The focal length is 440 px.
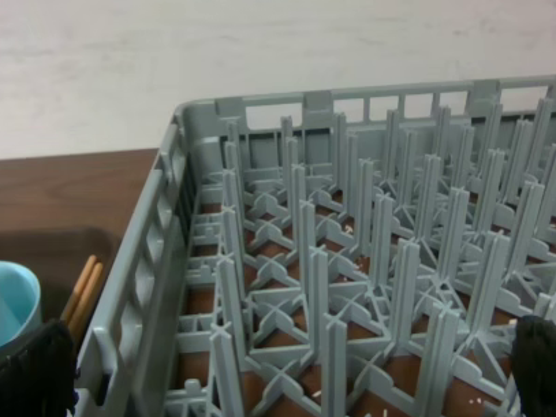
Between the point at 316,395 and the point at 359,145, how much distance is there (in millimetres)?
283

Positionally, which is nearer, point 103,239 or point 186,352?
point 186,352

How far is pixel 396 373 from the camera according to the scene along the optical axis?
27.9 centimetres

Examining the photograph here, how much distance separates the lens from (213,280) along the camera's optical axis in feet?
1.166

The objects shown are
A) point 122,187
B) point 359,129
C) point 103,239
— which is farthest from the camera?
point 122,187

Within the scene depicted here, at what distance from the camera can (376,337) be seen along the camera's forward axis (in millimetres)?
299

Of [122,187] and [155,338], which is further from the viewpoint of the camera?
[122,187]

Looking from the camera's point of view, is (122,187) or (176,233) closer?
(176,233)

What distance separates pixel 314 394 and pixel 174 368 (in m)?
0.091

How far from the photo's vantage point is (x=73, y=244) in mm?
425

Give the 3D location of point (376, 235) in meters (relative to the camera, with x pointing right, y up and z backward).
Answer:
(0.071, -0.019, -0.318)

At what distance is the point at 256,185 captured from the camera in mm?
472

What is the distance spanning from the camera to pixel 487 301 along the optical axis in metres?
0.280

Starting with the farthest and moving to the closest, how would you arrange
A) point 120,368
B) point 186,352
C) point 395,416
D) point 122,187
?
point 122,187 > point 186,352 > point 395,416 > point 120,368

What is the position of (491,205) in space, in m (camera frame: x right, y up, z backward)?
(0.182, 0.002, -0.374)

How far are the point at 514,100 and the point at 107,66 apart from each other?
19.32 inches

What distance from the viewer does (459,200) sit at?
0.304 meters

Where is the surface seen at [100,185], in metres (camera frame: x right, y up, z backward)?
(-0.212, 0.028, -0.531)

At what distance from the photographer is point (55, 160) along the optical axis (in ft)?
1.952

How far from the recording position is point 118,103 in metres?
0.576

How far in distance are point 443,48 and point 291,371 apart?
463 millimetres

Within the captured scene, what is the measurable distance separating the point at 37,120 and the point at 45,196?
13.1cm

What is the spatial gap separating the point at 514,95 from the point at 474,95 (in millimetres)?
81
